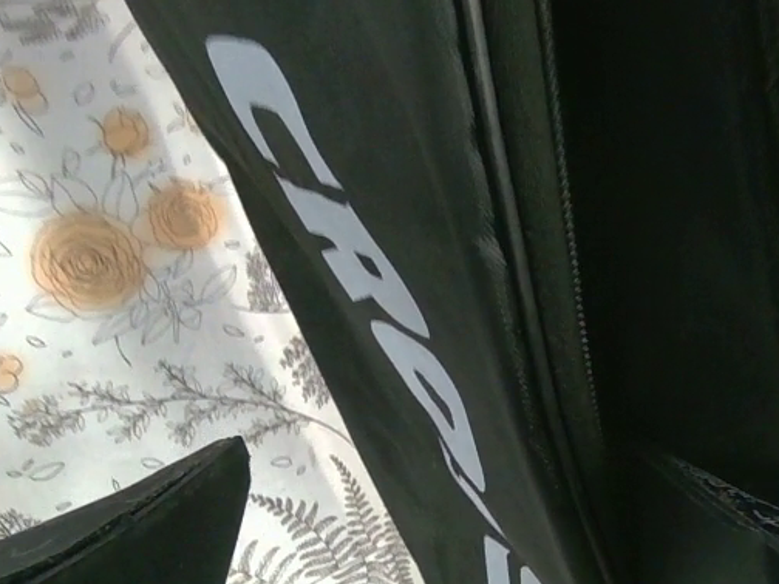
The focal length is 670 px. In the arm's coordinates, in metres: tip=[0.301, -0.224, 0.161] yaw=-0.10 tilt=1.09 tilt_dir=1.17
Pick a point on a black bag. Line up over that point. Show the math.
Black bag: pixel (602, 186)
Going straight down, the gripper lands at: (434, 461)
Error right in the picture ≈ 0.005 m
Error up in the picture ≈ 0.048 m
Picture right, in the arm's axes = (cos(yaw), sin(yaw)) = (cos(-0.10), sin(-0.10)) = (0.995, -0.100)
Picture up, in the arm's axes = (-sin(yaw), cos(yaw)) = (0.100, 0.995)
Move = error right × picture right + error up × picture up = 0.005 × (0.995, -0.100) + 0.048 × (0.100, 0.995) = (0.010, 0.047) m
New position = tip + move = (0.301, -0.224) + (0.010, 0.047) = (0.311, -0.177) m
Distance to move = √(0.010² + 0.047²) = 0.048 m
Already lined up (within 0.02 m)? 0.048 ≥ 0.02, so no
